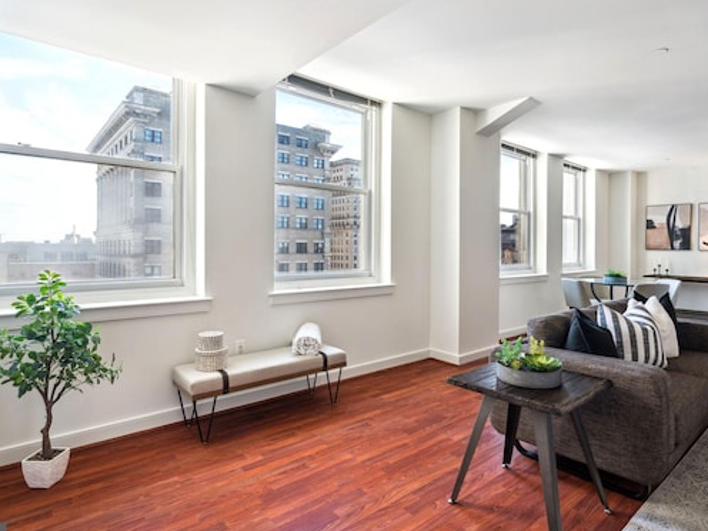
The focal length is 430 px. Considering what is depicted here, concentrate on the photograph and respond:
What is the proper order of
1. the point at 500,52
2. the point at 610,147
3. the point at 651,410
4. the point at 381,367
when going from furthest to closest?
the point at 610,147 → the point at 381,367 → the point at 500,52 → the point at 651,410

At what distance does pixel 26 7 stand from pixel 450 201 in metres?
3.54

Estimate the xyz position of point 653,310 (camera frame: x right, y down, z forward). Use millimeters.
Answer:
(2037, 303, 2894)

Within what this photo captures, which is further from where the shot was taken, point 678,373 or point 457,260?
point 457,260

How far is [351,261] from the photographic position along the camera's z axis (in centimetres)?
420

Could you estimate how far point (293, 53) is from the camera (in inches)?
101

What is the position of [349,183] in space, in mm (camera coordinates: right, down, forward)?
(-43, -794, 4121)

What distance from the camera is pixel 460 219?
14.2 feet

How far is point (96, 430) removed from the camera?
2740 mm

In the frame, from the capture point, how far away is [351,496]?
217 centimetres

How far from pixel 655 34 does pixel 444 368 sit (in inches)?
124

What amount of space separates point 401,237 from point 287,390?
6.01 ft

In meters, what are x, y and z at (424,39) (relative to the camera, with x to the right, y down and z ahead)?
(0.47, -1.51, 2.81)

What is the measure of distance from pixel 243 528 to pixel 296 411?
1.30 metres

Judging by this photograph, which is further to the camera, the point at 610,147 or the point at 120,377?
the point at 610,147

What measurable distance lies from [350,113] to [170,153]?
1.76m

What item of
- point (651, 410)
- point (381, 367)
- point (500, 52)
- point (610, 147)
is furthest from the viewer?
point (610, 147)

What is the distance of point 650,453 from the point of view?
198cm

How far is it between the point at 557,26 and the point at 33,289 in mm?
3600

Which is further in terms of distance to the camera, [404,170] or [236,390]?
[404,170]

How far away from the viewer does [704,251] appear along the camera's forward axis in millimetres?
6970

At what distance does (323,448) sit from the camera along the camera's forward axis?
266 cm

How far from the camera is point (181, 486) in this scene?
2.28 m
